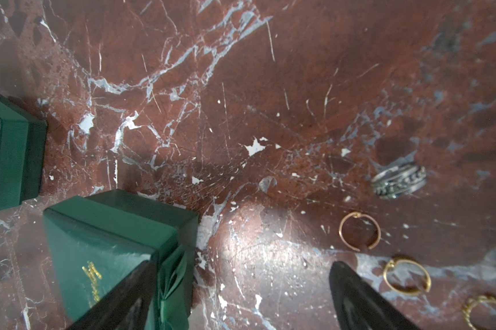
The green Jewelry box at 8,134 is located 226 mm from the end effector's fingertips.
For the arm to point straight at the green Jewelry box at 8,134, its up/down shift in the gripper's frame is 30 mm up.
